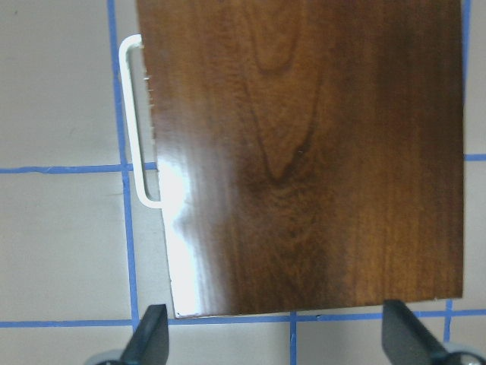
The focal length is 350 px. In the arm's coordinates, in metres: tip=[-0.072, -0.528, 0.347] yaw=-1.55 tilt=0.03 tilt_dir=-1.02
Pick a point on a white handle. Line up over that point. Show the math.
White handle: at (132, 42)
Going straight down, the gripper lands at: (257, 233)
Offset right in the picture ≈ -0.120 m
Offset up in the picture ≈ 0.185 m
Picture right, in the arm's axes = (cos(yaw), sin(yaw)) = (cos(-1.55), sin(-1.55)) = (0.021, -1.000)
Picture up, in the arm's axes = (-sin(yaw), cos(yaw)) = (1.000, 0.021)
Move = offset right × picture right + offset up × picture up = -0.120 × (0.021, -1.000) + 0.185 × (1.000, 0.021) = (0.182, 0.124) m
Goal = tip + move = (-0.072, -0.528) + (0.182, 0.124) = (0.110, -0.404) m
Length of the move = √(0.182² + 0.124²) = 0.220 m
Lined up before the move (within 0.02 m)? 0.220 ≥ 0.02, so no
